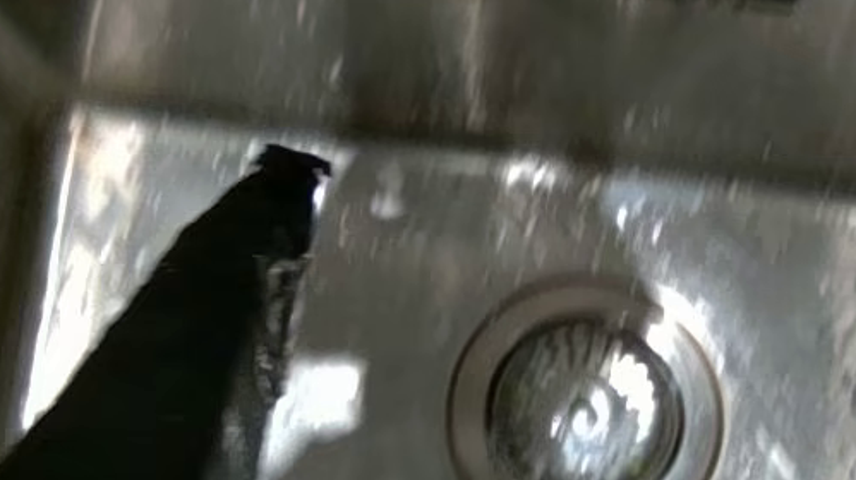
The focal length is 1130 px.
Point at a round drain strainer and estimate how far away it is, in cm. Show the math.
Location: (580, 403)
Edge pixels: (450, 415), (719, 415)
Size in the image = 719 - 450 = 269 px
Actual size ≈ 10.9 cm
Distance from the camera = focal length × actual size / size in the image = 1130 × 10.9 / 269 = 45.8 cm
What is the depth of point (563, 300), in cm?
46.1
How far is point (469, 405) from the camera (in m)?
0.456
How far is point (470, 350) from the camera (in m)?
0.458
